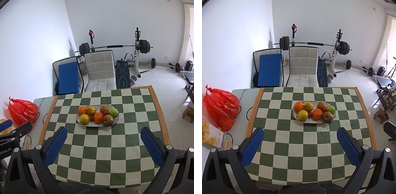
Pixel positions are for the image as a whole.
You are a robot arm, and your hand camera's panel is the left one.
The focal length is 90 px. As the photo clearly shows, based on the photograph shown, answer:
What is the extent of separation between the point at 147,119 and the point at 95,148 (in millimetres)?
367

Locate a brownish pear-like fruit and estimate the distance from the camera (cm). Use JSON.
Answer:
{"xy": [108, 119], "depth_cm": 48.8}

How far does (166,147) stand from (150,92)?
69.0 cm

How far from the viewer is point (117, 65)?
1.961 meters

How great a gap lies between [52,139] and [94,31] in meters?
2.241

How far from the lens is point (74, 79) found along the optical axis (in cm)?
119.2

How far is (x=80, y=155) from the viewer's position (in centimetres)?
43.6

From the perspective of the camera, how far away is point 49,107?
0.735 meters

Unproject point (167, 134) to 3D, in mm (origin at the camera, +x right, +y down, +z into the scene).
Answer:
(420, 222, 401)

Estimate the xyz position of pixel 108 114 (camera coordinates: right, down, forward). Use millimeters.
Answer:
(66, 101, 512)

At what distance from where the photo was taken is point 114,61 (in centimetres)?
220.9

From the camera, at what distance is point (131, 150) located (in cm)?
40.8

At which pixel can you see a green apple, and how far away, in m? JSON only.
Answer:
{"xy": [113, 112], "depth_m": 0.534}

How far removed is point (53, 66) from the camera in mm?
1236

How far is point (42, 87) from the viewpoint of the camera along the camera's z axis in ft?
3.393

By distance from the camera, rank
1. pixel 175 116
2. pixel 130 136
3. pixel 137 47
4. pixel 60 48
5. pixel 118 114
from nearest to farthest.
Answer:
pixel 130 136
pixel 118 114
pixel 175 116
pixel 60 48
pixel 137 47

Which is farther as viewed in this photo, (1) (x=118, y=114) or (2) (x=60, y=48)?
(2) (x=60, y=48)

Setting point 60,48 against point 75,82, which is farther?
point 60,48

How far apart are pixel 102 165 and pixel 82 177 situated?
130 millimetres
